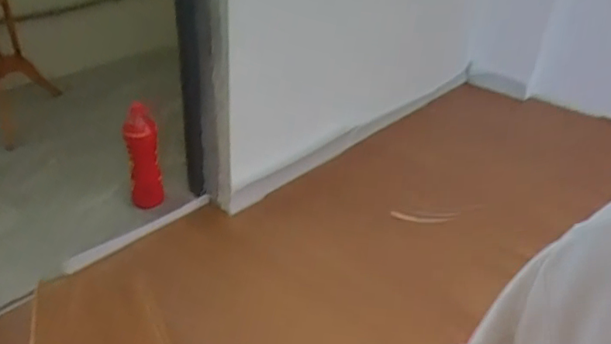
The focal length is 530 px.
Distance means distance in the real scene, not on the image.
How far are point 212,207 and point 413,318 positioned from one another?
593 mm

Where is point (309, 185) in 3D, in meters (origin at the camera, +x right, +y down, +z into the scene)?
(0.012, 0.039, 1.530)

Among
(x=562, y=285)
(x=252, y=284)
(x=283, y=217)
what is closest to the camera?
(x=562, y=285)

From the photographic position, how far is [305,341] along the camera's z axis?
1.304 meters

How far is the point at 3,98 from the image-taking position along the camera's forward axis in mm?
1606

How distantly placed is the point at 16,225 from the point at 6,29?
0.620 metres

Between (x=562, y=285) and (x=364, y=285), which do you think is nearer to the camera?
(x=562, y=285)

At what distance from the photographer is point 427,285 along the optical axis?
4.478ft

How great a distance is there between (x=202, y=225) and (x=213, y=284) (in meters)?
0.162

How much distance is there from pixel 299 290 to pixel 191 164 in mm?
436

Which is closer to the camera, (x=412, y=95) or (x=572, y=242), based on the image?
(x=572, y=242)

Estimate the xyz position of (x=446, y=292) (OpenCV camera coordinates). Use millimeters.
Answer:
(364, 312, 1363)

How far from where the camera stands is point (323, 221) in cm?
144.9

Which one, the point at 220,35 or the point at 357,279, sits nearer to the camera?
the point at 220,35

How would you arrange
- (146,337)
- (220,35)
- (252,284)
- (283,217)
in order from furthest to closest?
1. (283,217)
2. (252,284)
3. (220,35)
4. (146,337)

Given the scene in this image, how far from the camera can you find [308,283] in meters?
1.316

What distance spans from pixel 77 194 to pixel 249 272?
504 mm

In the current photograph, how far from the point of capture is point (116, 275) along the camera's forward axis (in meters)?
1.120

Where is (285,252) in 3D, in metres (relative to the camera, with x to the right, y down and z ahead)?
(-0.050, 0.204, 1.337)

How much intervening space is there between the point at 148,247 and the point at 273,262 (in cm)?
30.5

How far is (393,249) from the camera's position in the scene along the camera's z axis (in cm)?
138.3

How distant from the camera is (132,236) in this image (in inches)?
50.15

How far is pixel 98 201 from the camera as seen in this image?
1.384m
